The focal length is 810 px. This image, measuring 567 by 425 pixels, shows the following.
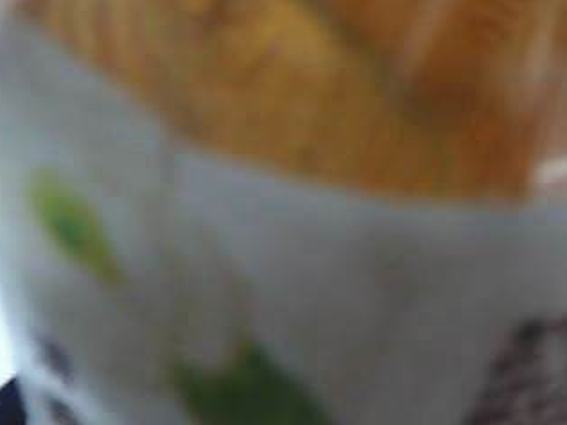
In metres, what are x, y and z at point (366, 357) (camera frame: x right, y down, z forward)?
(0.019, 0.033, 0.188)

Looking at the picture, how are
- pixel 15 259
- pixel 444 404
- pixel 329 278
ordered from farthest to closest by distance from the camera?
1. pixel 15 259
2. pixel 329 278
3. pixel 444 404

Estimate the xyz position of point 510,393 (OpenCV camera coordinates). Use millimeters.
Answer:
(40, 32, 150)

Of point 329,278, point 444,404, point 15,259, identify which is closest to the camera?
point 444,404

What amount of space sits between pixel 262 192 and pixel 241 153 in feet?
0.042

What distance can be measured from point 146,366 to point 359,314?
0.045 metres

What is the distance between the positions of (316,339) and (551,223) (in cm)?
5.1

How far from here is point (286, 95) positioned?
171 millimetres

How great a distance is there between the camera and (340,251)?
0.155m

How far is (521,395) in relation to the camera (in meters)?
0.151

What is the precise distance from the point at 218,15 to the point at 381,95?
41mm

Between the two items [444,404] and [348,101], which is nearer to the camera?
[444,404]

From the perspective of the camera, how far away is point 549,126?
0.163 meters

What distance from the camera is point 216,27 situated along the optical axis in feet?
0.583

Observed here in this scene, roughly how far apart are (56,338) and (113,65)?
0.199 feet

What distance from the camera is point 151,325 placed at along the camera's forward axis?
144 millimetres

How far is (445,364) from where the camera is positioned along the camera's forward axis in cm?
20.3

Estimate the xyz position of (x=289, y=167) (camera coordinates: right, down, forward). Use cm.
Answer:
(0.1, -0.9, 16.7)

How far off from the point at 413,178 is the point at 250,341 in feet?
0.162

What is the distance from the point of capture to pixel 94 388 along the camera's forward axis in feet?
0.349

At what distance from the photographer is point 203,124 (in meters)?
0.172

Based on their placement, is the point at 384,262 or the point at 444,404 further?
the point at 384,262

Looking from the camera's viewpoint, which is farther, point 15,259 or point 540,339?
point 15,259
